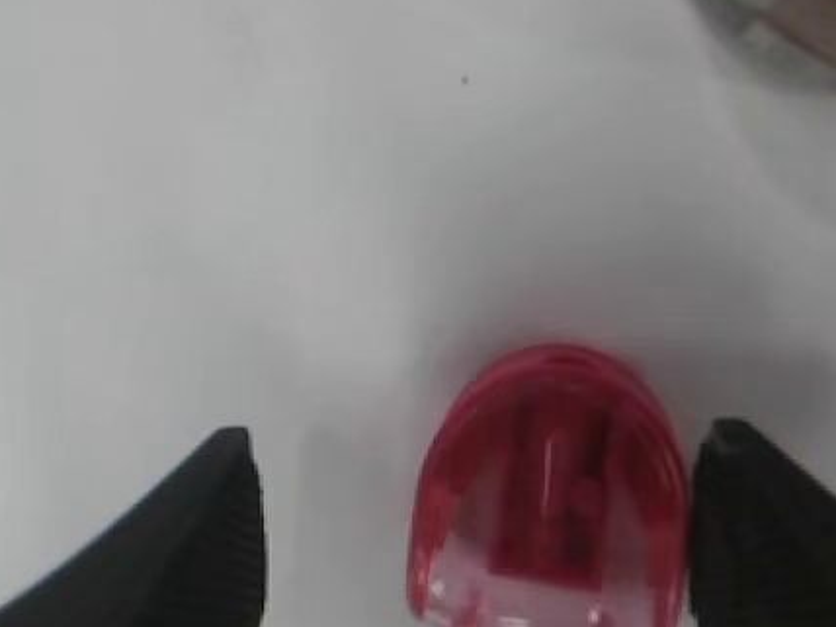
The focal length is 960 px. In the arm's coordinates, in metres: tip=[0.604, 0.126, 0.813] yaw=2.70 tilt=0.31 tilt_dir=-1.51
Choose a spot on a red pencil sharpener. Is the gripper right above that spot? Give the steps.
Red pencil sharpener: at (551, 501)
Where the gripper would land: (476, 439)
Offset right in the image ≈ 0.010 m
Offset up in the image ≈ -0.007 m
Image right, in the arm's axes = (cos(yaw), sin(yaw)) = (cos(2.70), sin(2.70)) = (-0.904, 0.427)
Image up, in the arm's axes = (-sin(yaw), cos(yaw)) = (-0.427, -0.904)
Move = offset right × image right + offset up × image up = 0.010 × (-0.904, 0.427) + (-0.007) × (-0.427, -0.904) = (-0.006, 0.011) m
Goal = tip + move = (0.604, 0.126) + (-0.006, 0.011) = (0.598, 0.137) m
Length of the move = √((-0.006)² + 0.011²) = 0.013 m
Lined up (within 0.02 m)? 0.013 < 0.02, so yes
